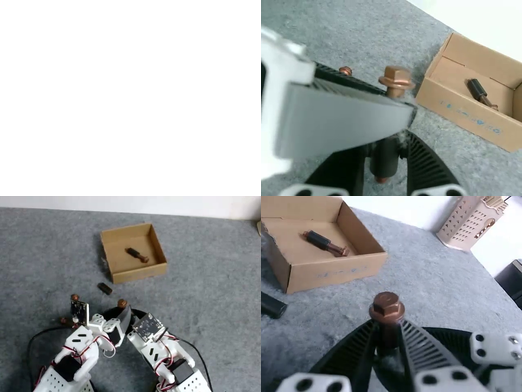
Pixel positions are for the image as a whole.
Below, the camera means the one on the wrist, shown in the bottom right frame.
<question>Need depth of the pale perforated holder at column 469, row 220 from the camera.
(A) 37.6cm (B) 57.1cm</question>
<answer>B</answer>
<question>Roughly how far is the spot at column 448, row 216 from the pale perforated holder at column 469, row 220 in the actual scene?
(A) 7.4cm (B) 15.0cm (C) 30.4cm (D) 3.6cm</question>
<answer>A</answer>
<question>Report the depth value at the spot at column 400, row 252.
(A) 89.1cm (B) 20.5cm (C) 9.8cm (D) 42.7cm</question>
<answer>D</answer>
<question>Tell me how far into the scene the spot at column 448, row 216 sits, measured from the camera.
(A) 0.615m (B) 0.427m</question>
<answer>A</answer>
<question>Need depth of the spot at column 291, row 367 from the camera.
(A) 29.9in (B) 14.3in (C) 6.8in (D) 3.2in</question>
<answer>C</answer>
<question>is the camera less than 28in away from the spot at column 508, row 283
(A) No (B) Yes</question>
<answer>A</answer>
